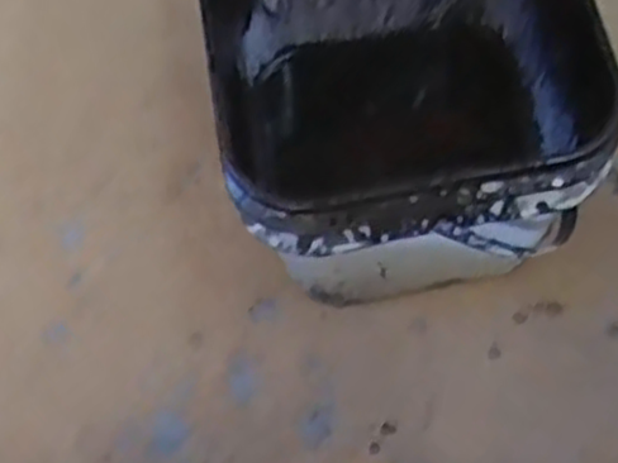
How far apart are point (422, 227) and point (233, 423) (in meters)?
0.21

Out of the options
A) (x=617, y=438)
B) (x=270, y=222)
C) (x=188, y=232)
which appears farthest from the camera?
(x=188, y=232)

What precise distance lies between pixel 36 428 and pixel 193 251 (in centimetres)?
15.0

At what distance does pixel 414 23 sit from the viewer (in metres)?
0.62

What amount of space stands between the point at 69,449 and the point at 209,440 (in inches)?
3.51

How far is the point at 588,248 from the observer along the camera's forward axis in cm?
62.6

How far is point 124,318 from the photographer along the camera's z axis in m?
0.64

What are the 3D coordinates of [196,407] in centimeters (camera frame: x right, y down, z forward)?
(-7.2, 11.4, 61.3)

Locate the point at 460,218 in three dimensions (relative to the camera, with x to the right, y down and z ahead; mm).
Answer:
(77, -7, 467)

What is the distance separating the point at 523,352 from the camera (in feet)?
1.98

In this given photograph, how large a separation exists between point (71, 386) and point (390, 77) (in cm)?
29.6

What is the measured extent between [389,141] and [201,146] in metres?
0.13

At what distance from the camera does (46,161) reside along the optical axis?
26.62 inches

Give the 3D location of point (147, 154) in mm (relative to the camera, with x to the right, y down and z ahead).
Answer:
(-114, -55, 667)

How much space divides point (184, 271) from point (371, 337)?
0.440 ft

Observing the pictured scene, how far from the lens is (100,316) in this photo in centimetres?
63.8

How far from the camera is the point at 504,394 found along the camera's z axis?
1.953ft

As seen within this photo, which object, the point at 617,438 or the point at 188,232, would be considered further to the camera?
the point at 188,232

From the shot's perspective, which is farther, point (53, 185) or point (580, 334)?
point (53, 185)

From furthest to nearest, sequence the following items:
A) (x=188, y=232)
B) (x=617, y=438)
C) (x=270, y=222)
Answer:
(x=188, y=232) → (x=617, y=438) → (x=270, y=222)

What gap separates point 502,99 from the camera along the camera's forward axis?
0.64 m

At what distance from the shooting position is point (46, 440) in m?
0.61

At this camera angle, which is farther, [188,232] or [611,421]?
[188,232]
